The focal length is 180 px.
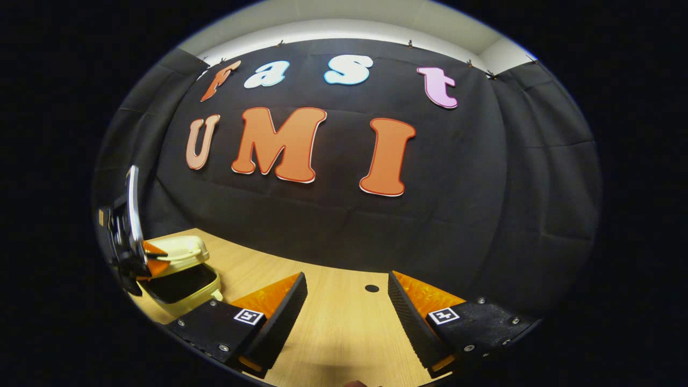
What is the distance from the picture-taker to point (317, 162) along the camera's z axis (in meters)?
0.57

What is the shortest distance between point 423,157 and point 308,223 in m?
0.50

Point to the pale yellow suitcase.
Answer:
(180,276)

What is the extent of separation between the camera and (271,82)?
1.767 feet

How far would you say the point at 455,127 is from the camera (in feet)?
1.76

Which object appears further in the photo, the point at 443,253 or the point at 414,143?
the point at 443,253

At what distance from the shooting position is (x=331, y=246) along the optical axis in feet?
2.10

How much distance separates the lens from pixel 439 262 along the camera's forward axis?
0.63 m

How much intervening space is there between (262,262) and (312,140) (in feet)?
1.83

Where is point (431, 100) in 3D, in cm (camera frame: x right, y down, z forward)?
(34.0, -44.8, 52.3)

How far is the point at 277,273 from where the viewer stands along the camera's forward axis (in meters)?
0.54

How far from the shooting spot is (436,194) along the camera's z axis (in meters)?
0.58

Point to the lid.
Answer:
(174, 252)

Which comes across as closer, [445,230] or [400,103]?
[400,103]

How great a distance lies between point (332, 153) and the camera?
22.30 inches

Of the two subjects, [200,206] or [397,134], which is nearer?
[397,134]

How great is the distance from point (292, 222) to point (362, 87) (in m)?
0.65

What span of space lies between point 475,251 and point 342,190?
690 millimetres

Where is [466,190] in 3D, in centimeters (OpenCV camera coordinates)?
(47.8, -3.8, 57.0)
